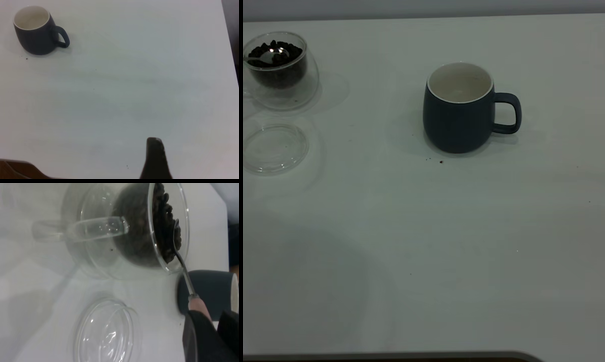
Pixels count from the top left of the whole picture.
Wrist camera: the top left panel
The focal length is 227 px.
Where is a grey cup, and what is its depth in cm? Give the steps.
Position in the image: (37, 30)
Edges: (17, 36), (55, 24)
Apparent size = sqrt((55 - 17)**2 + (36 - 24)**2) = 40 px
Real size ~ 9.1 cm
Depth = focal length * real size / apparent size = 227 * 9.1 / 40 = 51.6 cm
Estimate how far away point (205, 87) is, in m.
0.541
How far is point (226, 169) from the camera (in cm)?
45.2
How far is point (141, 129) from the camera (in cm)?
48.8
